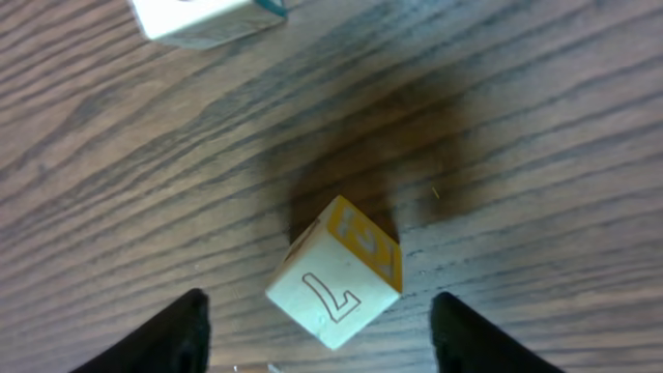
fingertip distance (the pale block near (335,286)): 0.006 meters.
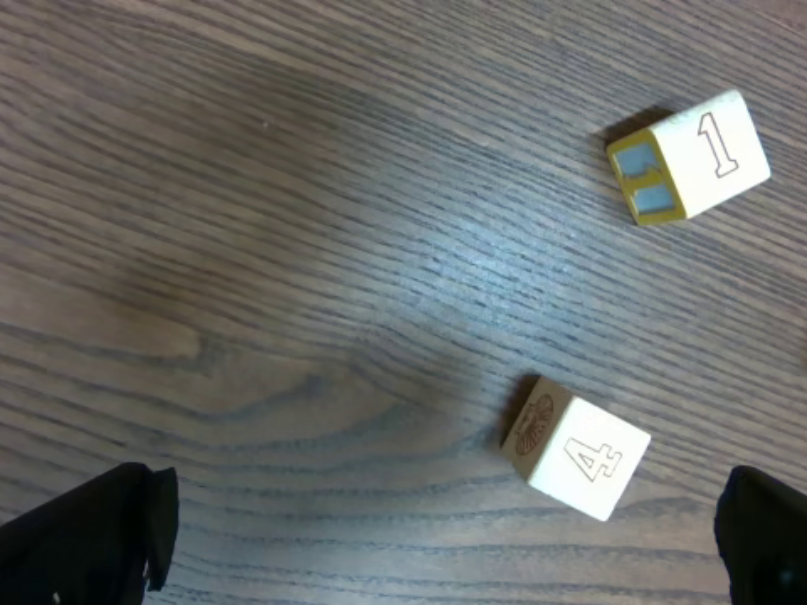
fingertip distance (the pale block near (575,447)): 0.082 meters.
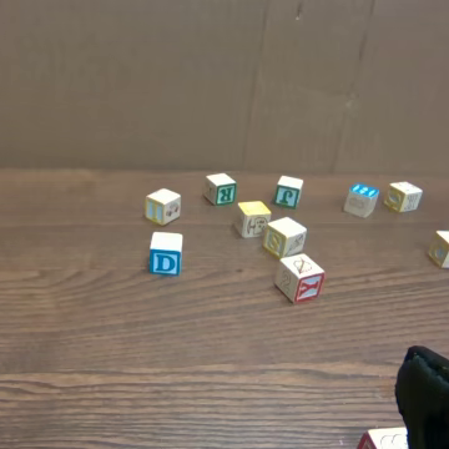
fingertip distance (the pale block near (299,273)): 0.282 meters.
